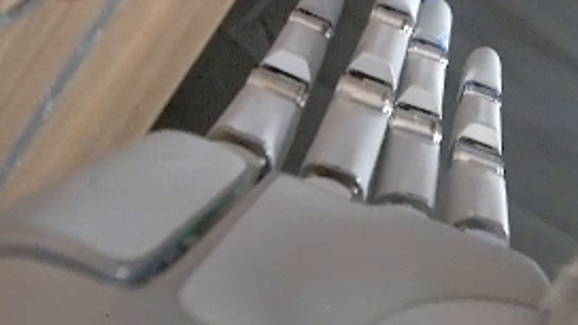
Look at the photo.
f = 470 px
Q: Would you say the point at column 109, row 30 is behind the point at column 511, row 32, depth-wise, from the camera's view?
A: no
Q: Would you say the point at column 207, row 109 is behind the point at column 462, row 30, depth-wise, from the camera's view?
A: yes
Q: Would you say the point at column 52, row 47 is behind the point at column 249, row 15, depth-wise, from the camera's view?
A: no
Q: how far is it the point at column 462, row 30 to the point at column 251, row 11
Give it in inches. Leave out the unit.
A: 10.2
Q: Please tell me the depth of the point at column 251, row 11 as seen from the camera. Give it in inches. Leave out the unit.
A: 23.4
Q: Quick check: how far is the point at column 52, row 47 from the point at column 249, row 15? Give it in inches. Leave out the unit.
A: 12.1
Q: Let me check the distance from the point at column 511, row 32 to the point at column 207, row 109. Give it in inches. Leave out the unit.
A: 15.5
